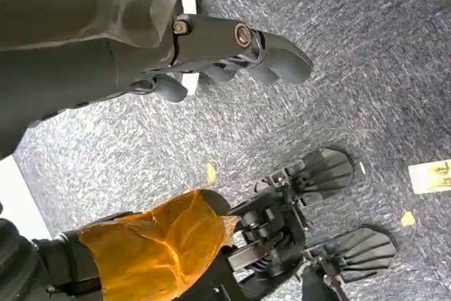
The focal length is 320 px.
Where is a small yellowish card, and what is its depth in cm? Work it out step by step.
Pixel: (439, 175)
Edges: (436, 160), (441, 191)
Size in pixels = √((441 − 436)² + (191 − 160)²) = 31 px
Actual size ≈ 6.1 cm
Distance = focal length × actual size / size in pixels = 320 × 6.1 / 31 = 63.0 cm
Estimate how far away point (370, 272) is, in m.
0.721
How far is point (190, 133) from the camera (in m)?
0.934
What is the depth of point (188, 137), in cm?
94.2
